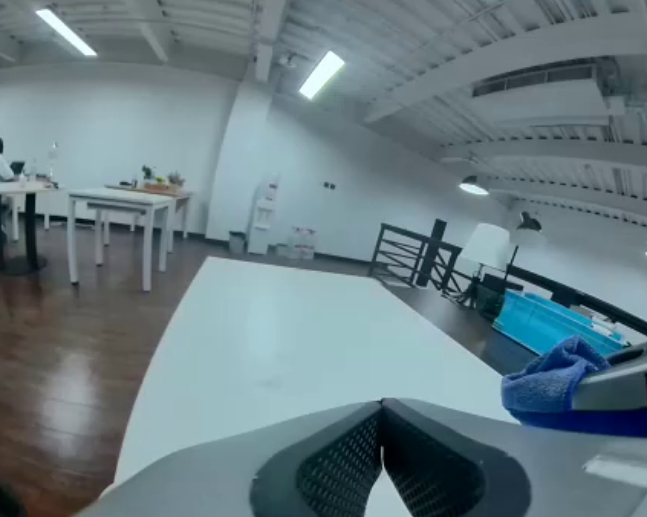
> how far away is the cloth from the camera in this shot
(Use unknown if it's out of view.)
Its depth is about 10 centimetres.
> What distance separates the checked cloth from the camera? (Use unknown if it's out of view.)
unknown
